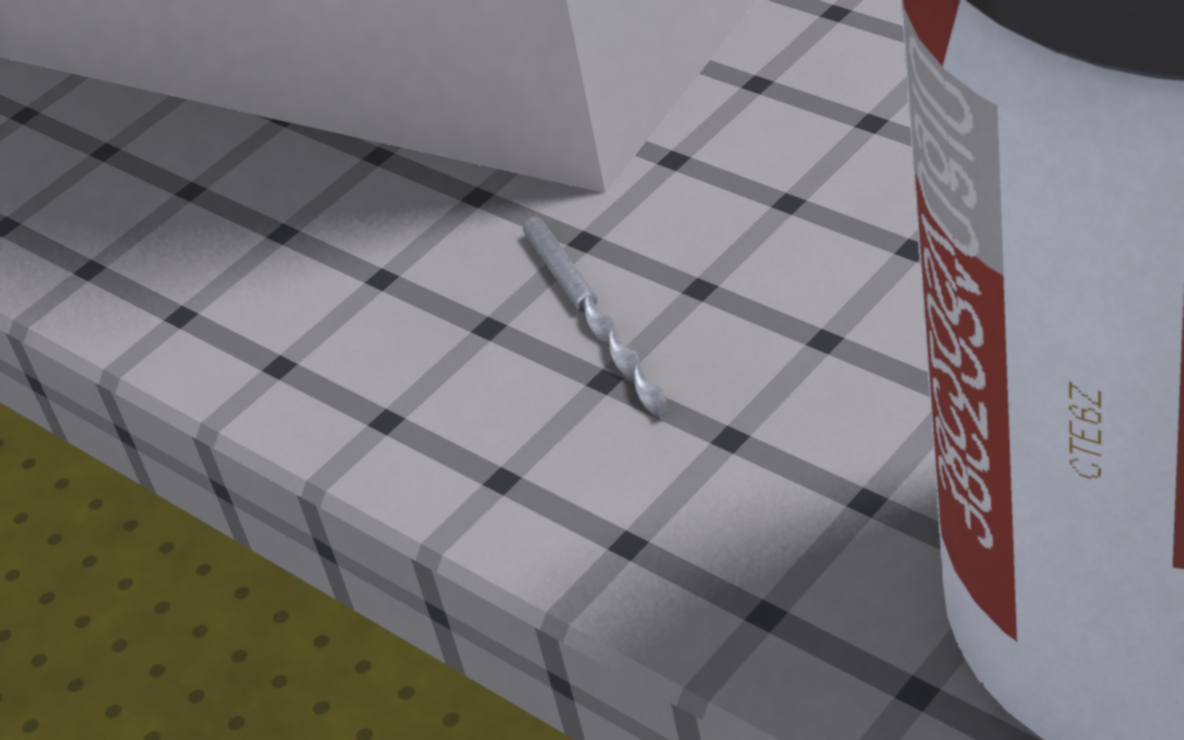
Query: Checking: how far is the surface at 597,126 from my camera right now, in mm?
Result: Approximately 367 millimetres
Query: what depth is the surface at 403,27 at
Report lengths in mm.
Result: Approximately 372 millimetres
Query: If I'm looking through this camera, how far away is the surface at 920,397, in mm?
Result: Approximately 326 millimetres
Query: I want to know how far the surface at 611,94 is from the surface at 920,397. Report lengths in mm.
Result: Approximately 83 millimetres
Query: which one closer to camera, the surface at 1132,116 or the surface at 931,568?
Result: The surface at 1132,116
